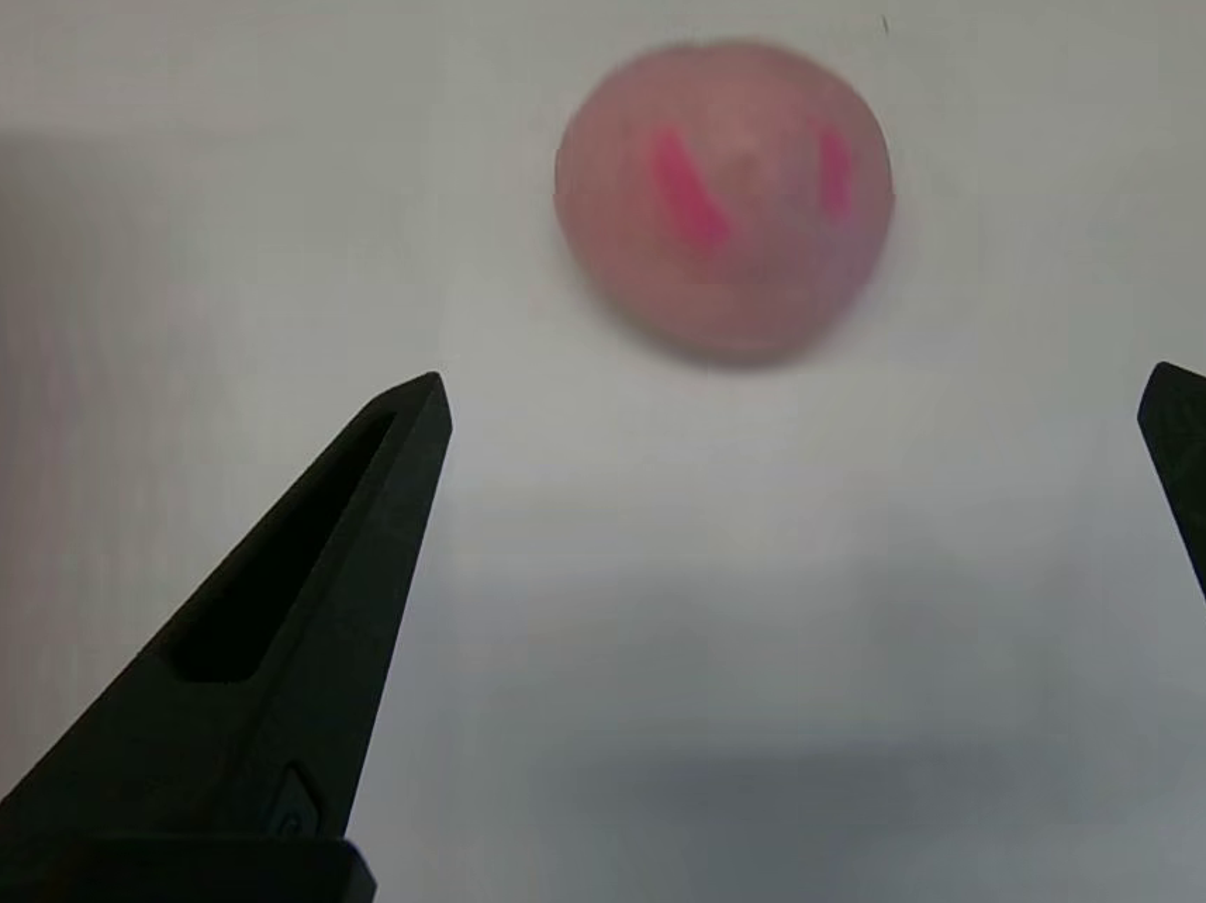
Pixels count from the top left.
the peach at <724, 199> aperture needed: 0.07 metres.
